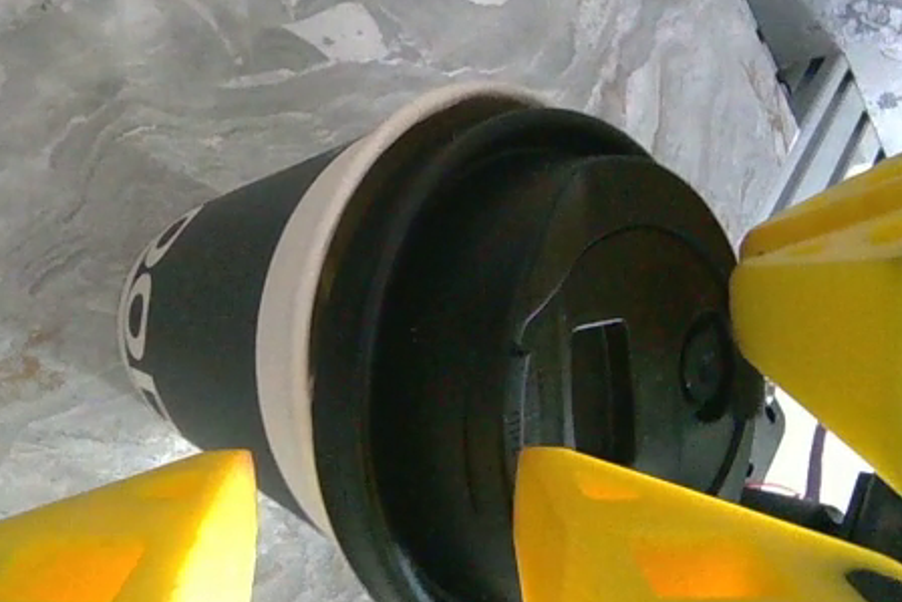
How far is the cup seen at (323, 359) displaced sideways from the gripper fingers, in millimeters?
left by 8

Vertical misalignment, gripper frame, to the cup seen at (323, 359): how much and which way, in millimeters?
up by 6

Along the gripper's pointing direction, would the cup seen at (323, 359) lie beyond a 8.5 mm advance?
Yes.

